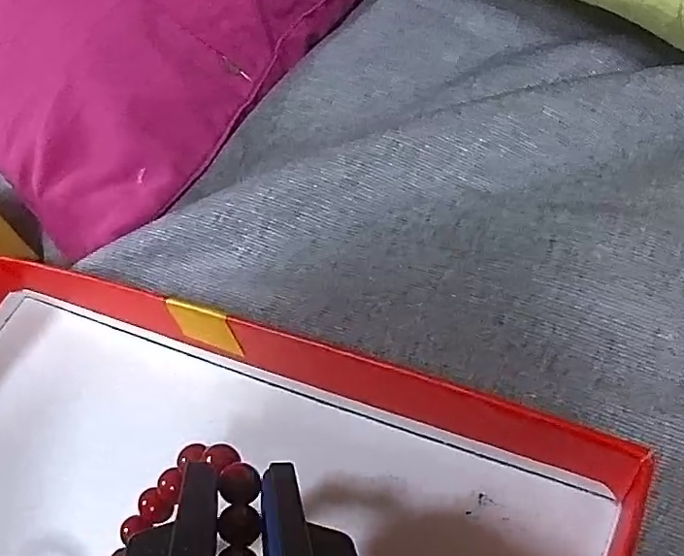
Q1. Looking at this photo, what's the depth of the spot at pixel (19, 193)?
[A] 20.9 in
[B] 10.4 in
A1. B

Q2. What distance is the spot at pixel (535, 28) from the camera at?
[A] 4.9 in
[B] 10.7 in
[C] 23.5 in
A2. B

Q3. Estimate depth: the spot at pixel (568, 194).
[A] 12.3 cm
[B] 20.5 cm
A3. B

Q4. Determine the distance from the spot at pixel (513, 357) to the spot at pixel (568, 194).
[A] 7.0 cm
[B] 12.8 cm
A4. A

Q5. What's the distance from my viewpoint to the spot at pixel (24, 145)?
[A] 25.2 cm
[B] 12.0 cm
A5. A

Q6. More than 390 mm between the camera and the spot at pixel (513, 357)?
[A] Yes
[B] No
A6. B

